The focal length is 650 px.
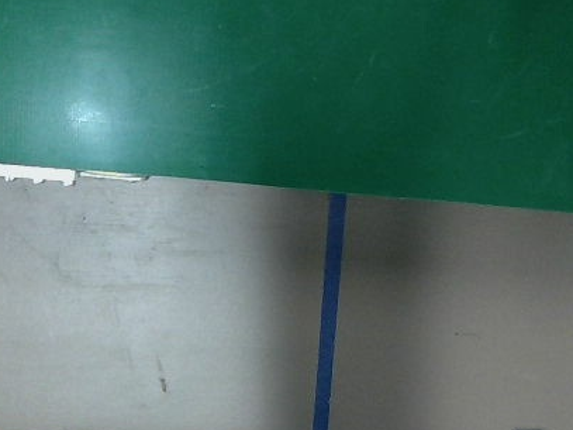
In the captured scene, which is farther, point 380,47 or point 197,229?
point 197,229

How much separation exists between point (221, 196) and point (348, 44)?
4.94 inches

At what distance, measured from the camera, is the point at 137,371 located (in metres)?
0.413

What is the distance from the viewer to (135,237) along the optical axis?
39.2 cm

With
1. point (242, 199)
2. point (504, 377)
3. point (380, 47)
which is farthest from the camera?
point (504, 377)

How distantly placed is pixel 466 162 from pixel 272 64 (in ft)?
0.350

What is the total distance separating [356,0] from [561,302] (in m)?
0.236

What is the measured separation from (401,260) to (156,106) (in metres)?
0.182

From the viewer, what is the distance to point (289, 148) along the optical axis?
316mm

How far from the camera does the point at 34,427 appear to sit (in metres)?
0.418

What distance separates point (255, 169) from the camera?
0.317 m

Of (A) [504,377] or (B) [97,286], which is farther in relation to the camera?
(A) [504,377]

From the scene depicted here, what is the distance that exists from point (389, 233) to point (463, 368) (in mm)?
104

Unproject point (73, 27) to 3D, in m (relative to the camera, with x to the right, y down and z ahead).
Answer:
(-0.099, -0.087, 0.299)

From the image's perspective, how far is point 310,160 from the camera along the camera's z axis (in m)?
0.318

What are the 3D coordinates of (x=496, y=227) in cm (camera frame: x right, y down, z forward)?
(12.7, 0.8, 40.2)

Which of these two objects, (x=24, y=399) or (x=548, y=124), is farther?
(x=24, y=399)

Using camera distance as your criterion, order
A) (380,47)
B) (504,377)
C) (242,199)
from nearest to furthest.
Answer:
(380,47), (242,199), (504,377)

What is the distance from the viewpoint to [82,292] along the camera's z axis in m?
0.399

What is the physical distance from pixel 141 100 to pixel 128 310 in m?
0.152

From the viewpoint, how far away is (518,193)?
1.082 feet

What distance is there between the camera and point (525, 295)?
414 mm

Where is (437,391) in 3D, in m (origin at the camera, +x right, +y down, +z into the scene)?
(0.097, 0.114, 0.427)
